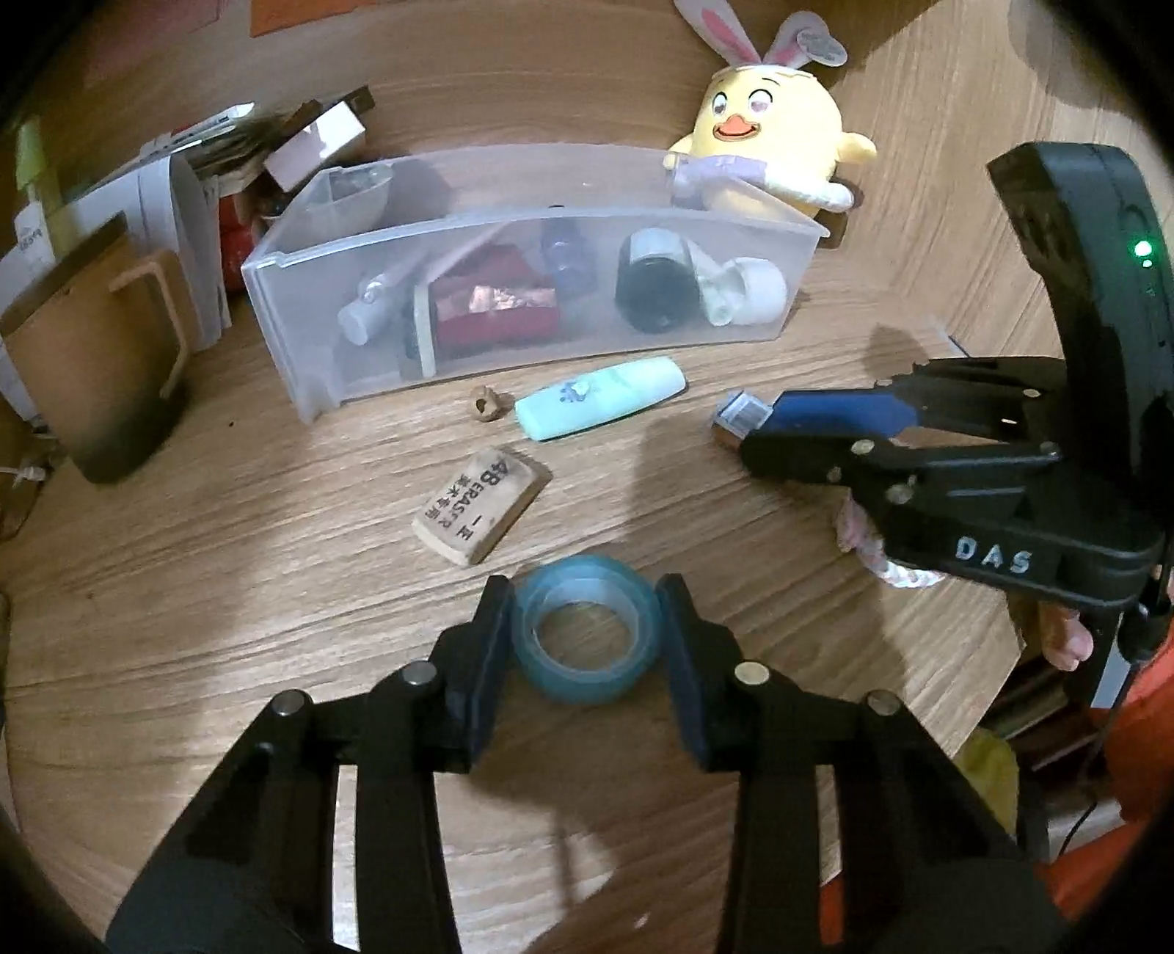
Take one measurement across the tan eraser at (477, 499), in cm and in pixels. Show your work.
Real span: about 2.5 cm
Edges: (453, 479), (510, 527)
Apparent span = sqrt((510 - 453)^2 + (527 - 479)^2) = 75 px
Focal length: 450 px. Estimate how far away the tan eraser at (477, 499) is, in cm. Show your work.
Distance from the camera = focal length * real span / apparent span = 450 * 2.5 / 75 = 15.0 cm
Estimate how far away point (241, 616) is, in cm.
11.4
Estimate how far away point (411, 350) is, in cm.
17.1
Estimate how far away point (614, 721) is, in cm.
11.0
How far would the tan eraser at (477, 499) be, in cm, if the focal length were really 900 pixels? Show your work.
Distance from the camera = focal length * real span / apparent span = 900 * 2.5 / 75 = 30.0 cm
